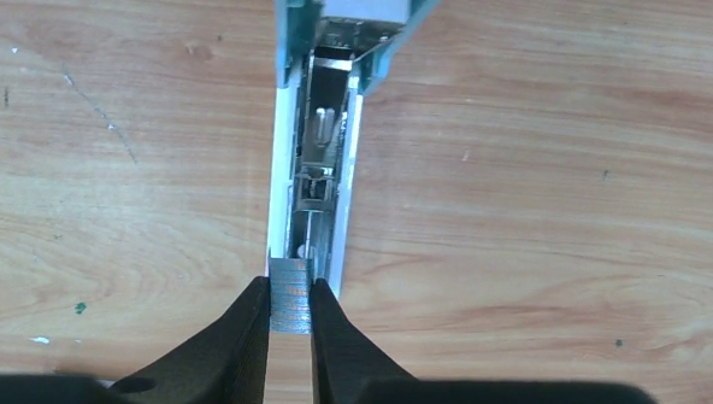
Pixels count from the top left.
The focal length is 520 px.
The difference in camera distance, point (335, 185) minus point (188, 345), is 8cm.
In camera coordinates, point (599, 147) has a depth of 21cm.
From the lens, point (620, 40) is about 19cm away.
